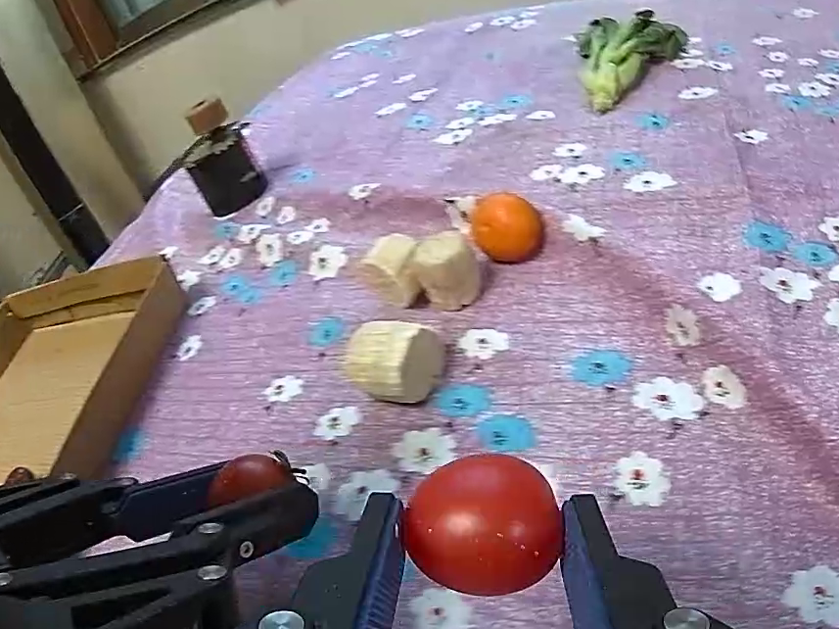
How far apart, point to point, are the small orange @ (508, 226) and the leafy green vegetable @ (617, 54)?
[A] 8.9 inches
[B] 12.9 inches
A

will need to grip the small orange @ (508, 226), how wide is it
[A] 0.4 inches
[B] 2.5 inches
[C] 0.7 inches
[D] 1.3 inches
D

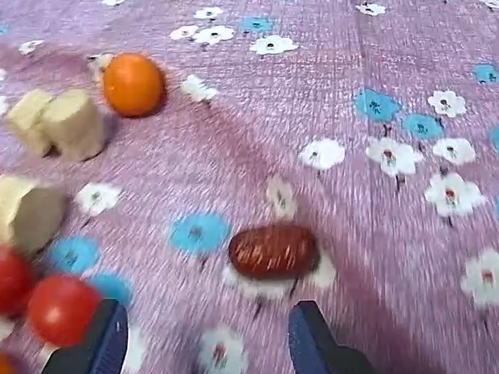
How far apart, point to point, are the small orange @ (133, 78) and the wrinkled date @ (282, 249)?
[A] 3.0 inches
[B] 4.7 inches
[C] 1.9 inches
B

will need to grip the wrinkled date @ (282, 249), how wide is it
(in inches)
0.8 inches

